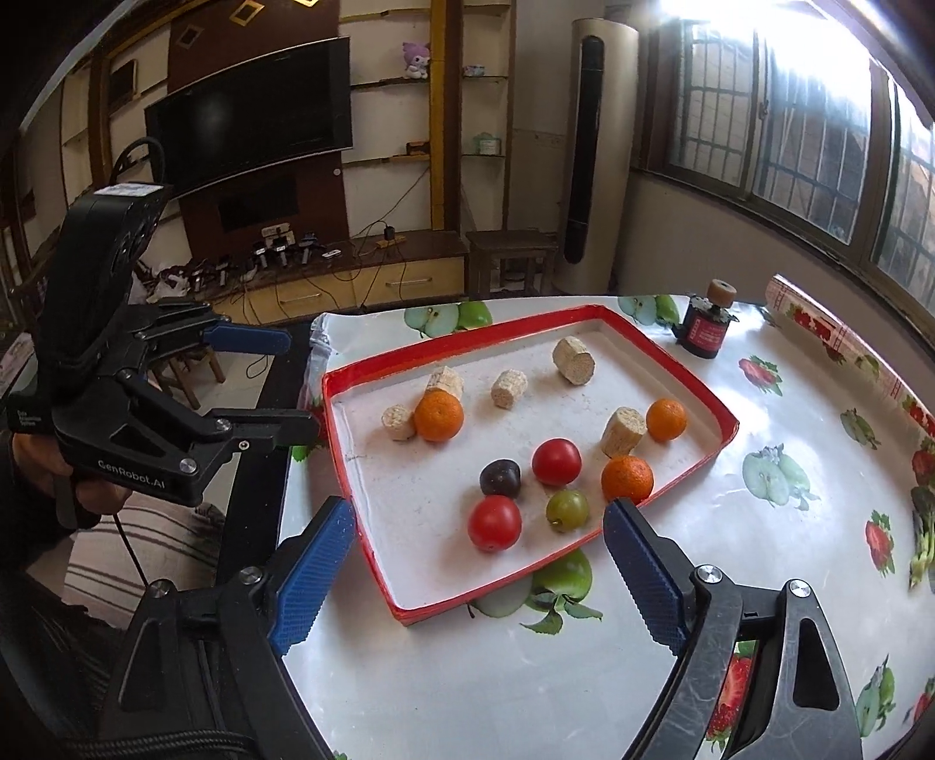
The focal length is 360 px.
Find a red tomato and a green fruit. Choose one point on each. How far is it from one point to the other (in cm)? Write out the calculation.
Red tomato: at (495, 524), depth ~ 19.1 cm
Green fruit: at (566, 510), depth ~ 20.5 cm
Gap across the image ~ 4.4 cm
Depth gap = 20.5 - 19.1 = 1.4 cm
Straight-line distance = sqrt(gap across the image**2 + depth gap**2) = sqrt(4.4**2 + 1.4**2) = 4.6 cm
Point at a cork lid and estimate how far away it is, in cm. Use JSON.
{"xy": [722, 294], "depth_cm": 31.7}
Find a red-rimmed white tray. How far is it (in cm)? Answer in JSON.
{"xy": [414, 491], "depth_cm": 23.4}
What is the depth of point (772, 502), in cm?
22.0
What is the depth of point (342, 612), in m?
0.172
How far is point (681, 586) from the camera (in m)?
0.066
